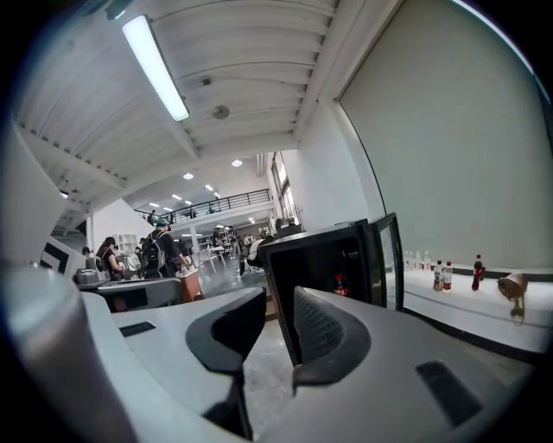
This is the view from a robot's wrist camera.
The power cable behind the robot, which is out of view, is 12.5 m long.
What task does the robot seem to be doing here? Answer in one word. Grasping
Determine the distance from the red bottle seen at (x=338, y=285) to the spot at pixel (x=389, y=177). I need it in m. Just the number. 1.39
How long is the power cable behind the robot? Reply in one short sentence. The power cable is 12.5 m long.
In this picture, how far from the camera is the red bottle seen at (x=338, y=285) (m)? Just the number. 0.55
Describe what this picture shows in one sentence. A wide fisheye view past a gripper's two dark-tipped fingers shows a black box-like unit with its door open, a white counter with several bottles on the right, and people in a large white indoor space on the left.
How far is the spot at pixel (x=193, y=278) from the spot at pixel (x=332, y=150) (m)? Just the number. 2.99
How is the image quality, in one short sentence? The view has strong fisheye distortion with dark corners and a slightly soft, hazy look.
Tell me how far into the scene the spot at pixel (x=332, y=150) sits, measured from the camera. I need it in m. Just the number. 1.67
